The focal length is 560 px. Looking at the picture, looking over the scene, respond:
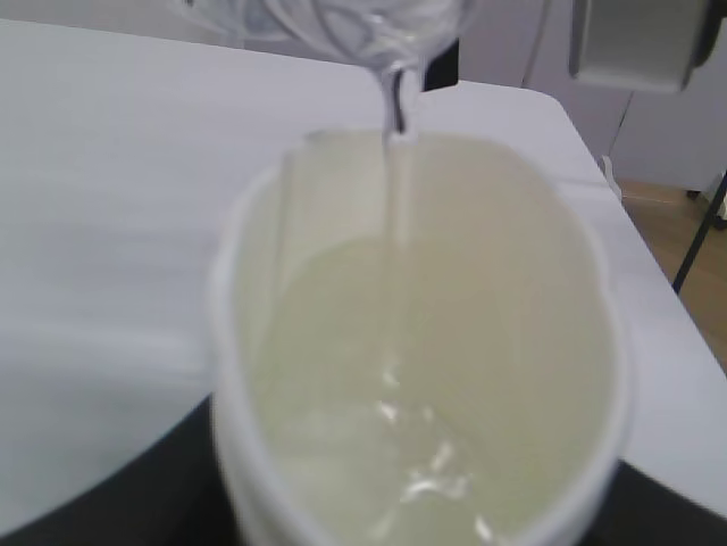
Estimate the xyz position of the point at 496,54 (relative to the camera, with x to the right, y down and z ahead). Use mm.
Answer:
(303, -454, 1276)

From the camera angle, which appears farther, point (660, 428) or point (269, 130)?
point (269, 130)

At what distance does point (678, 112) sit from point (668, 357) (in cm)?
152.2

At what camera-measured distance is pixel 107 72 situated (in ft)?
1.335

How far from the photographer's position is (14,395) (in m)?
0.171

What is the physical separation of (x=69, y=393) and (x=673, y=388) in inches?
8.07

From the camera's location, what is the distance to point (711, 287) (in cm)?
135.0

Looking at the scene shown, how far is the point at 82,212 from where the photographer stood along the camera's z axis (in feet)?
0.843

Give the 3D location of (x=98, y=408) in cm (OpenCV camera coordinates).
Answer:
(-8.0, 4.7, 17.1)

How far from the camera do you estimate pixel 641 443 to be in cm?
18.2

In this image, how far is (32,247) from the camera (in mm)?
232

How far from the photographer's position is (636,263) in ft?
0.899

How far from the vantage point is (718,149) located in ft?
5.174

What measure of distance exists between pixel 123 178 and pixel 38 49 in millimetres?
222

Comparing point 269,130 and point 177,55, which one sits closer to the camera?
point 269,130

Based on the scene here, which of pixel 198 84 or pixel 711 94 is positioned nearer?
pixel 198 84

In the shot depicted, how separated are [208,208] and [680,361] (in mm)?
215

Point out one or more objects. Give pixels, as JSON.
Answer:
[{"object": "cup", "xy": [257, 338]}]
